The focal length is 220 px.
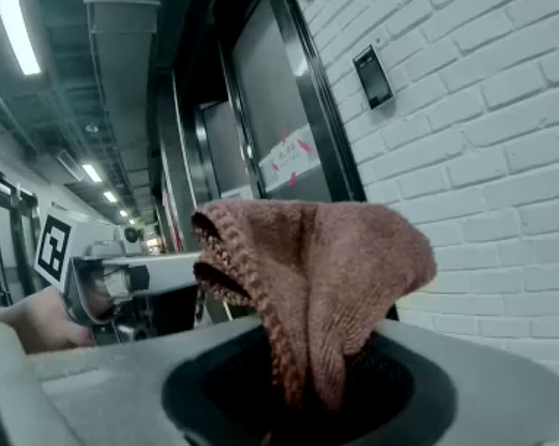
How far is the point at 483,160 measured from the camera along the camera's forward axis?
0.313 meters

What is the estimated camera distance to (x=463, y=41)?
259 mm

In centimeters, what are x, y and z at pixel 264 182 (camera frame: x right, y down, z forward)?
(-10.3, -26.3, 142.2)

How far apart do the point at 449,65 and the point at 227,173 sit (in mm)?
1800

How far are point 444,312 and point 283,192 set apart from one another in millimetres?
989

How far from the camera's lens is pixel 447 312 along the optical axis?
1.512 feet

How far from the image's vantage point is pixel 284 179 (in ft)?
3.996

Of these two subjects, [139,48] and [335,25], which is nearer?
[335,25]

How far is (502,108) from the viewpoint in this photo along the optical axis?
0.251 metres

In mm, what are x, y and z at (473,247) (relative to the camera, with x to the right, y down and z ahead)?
(419, 66, 376)

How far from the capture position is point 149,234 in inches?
213.78

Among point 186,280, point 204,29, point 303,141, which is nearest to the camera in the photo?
point 186,280

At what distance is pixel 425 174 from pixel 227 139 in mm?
1654

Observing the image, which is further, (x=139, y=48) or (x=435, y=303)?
(x=139, y=48)

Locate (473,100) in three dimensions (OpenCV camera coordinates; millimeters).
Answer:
(375, -237, 291)

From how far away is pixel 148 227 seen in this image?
542.9cm

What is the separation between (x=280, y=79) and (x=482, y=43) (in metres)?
0.967

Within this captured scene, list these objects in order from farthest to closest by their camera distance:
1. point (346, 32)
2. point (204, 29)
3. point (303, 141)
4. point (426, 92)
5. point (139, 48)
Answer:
point (139, 48), point (204, 29), point (303, 141), point (346, 32), point (426, 92)

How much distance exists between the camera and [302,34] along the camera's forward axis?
573 millimetres

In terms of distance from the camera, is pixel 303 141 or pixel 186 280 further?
pixel 303 141

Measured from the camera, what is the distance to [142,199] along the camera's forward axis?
17.631 feet

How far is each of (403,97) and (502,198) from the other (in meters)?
0.316

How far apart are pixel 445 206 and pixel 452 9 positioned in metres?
0.442
